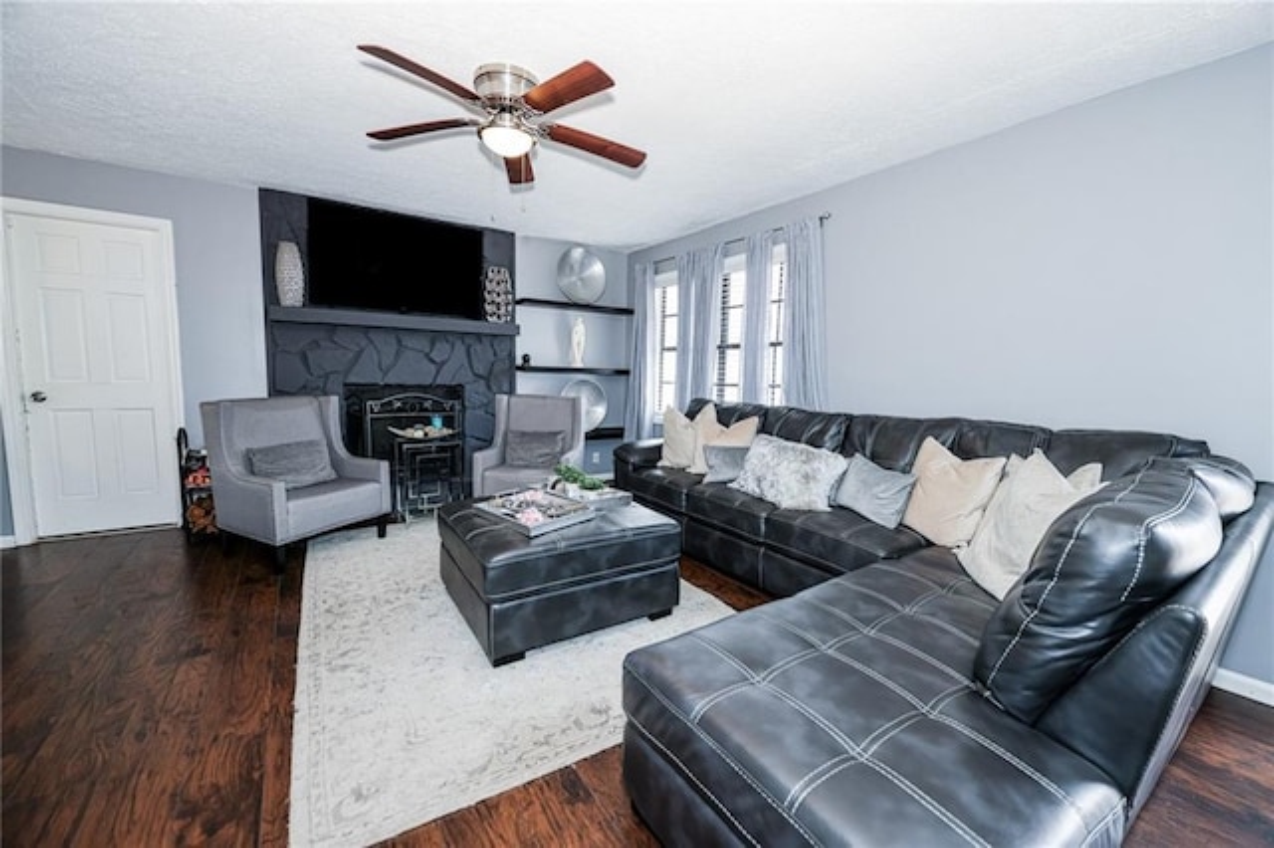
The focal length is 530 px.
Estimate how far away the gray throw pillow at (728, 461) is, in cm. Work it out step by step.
Opposite edges: (703, 451), (748, 451)
Actual size ≈ 29.6 cm
Size in the image = 748 − 703 = 45 px
Distance = focal length × actual size / size in the image = 530 × 29.6 / 45 = 348.6 cm
